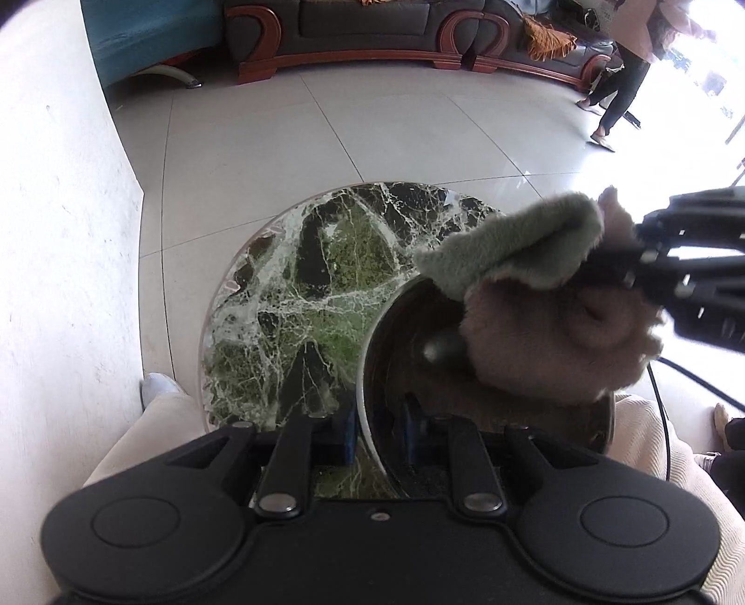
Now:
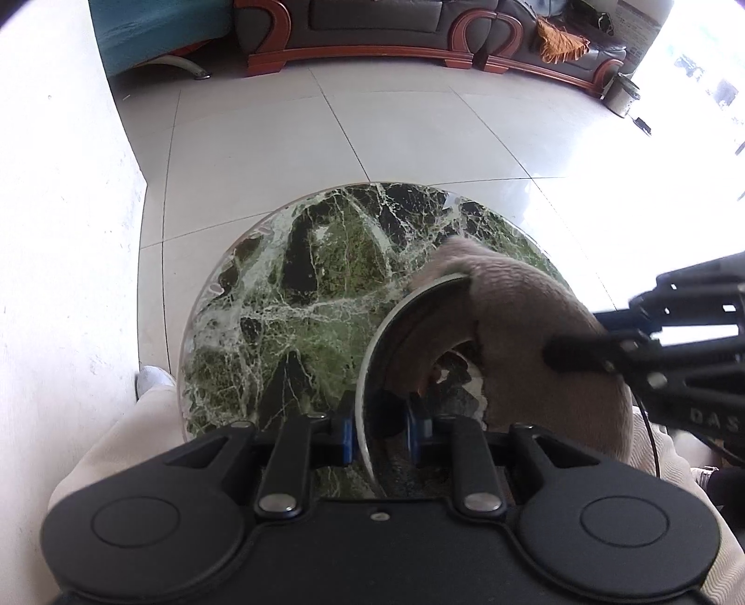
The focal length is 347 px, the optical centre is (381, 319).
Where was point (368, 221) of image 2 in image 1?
[374, 219]
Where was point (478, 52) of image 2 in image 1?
[467, 52]
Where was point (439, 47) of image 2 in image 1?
[428, 49]
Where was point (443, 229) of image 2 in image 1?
[445, 224]
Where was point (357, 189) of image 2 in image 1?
[362, 189]
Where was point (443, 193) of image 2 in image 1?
[444, 191]
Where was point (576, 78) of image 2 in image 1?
[564, 74]
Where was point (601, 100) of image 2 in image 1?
[589, 96]
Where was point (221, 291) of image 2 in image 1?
[238, 288]
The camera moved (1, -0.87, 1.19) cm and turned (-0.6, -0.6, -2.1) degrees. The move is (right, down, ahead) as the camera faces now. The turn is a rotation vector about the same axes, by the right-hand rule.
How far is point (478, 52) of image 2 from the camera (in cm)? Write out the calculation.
Same point in image 1: (467, 52)
Lens distortion: too large to triangulate
Depth by eye ≈ 149.9 cm
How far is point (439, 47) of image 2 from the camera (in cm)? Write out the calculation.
Same point in image 1: (428, 49)
Lens distortion: too large to triangulate
Depth by eye ≈ 138.6 cm
